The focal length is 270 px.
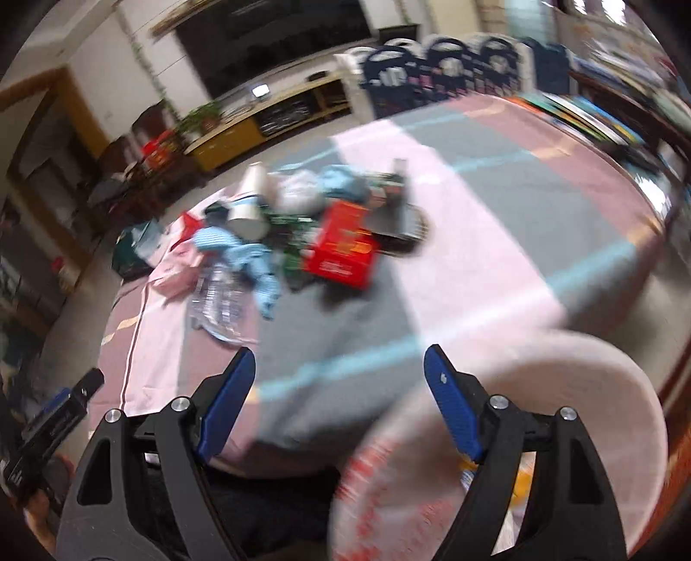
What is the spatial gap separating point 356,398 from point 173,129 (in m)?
2.919

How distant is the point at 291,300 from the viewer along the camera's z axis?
0.277 meters

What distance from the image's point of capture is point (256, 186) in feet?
1.056

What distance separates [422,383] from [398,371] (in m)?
0.022

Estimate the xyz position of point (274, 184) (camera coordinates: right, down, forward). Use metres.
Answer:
(-0.095, -0.133, 0.346)

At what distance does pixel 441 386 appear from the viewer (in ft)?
0.316

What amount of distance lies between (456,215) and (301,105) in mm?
2213

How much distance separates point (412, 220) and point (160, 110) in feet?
9.616

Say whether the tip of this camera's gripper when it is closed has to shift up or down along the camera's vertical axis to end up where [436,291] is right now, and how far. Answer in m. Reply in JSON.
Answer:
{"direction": "up", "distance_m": 0.026}

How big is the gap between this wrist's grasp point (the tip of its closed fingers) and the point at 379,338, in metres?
0.095

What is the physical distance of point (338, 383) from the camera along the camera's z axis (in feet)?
0.672

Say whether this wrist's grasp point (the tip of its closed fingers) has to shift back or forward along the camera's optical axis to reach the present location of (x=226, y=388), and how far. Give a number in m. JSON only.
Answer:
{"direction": "back", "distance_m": 0.047}

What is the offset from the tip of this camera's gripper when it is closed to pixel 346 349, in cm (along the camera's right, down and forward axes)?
(0.2, 2.3, 9.3)

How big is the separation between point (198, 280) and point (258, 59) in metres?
2.541

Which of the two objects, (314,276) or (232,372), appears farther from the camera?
(314,276)

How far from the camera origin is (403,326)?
0.219 metres

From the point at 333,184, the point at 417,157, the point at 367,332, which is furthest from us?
the point at 417,157

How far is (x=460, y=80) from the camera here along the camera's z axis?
3.751ft

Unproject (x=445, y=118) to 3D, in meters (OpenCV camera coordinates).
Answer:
(0.212, -0.331, 0.444)

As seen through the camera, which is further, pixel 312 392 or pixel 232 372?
pixel 312 392

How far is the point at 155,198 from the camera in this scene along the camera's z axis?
2078mm

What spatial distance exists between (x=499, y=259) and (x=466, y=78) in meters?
1.620

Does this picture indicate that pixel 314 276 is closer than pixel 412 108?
Yes

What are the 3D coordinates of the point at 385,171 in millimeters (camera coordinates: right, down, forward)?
(65, -164, 374)

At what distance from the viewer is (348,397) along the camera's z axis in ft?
0.643

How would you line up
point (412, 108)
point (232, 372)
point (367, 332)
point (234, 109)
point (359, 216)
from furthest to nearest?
point (234, 109) > point (412, 108) > point (359, 216) > point (367, 332) > point (232, 372)

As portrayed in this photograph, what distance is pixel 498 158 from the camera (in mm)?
315
